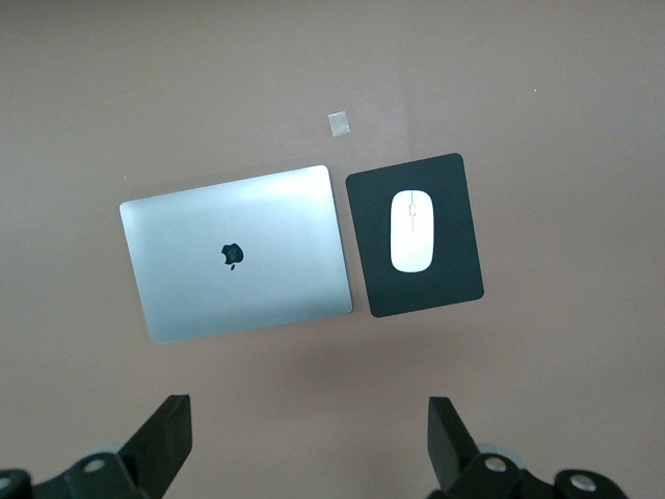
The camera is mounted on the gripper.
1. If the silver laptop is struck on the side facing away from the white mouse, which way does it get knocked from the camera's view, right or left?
right
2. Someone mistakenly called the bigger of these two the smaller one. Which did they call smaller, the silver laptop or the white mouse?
the silver laptop
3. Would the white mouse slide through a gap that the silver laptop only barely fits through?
yes
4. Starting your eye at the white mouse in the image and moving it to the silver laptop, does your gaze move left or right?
left
